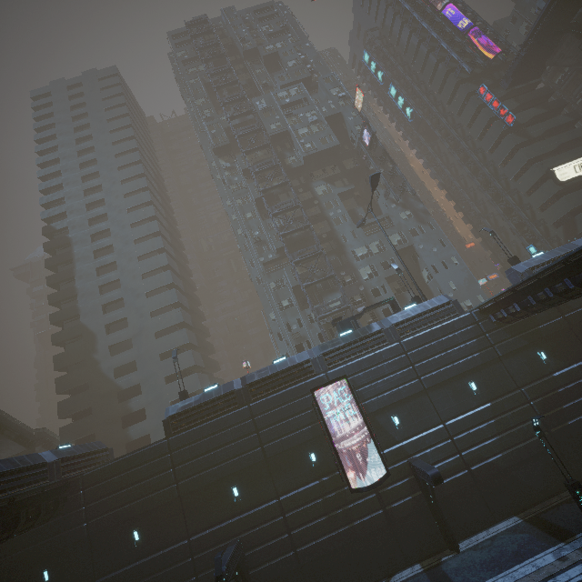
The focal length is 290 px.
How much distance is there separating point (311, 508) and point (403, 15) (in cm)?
7677

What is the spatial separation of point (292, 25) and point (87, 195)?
52.6 meters

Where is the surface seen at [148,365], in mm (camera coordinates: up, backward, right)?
(-9264, -36375, -17790)

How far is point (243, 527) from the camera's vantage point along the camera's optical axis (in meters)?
18.1

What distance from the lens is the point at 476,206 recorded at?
50.5 metres

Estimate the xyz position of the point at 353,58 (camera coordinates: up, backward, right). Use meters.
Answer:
(57.99, -72.62, 15.55)

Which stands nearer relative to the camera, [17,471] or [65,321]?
[17,471]

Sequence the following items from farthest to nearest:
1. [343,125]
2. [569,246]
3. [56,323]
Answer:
[343,125] > [56,323] > [569,246]

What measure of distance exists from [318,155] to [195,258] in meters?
44.6

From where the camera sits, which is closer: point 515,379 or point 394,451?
point 394,451

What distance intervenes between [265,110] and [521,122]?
39.0m

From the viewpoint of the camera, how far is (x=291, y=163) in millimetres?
44750

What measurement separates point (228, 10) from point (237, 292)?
196 feet

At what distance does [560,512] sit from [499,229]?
145ft

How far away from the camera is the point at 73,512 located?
18.9 metres

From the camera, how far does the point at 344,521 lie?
58.9 feet

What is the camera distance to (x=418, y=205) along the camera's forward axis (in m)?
42.4

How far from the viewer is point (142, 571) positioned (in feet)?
57.8

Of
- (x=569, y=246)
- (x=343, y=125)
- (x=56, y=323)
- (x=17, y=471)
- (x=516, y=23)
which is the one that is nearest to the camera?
(x=17, y=471)

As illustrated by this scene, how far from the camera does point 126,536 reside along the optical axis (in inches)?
727

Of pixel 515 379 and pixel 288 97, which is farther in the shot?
pixel 288 97

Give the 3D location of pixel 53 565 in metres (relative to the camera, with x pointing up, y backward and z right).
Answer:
(-17.09, -18.14, -14.82)

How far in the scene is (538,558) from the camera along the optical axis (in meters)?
14.0
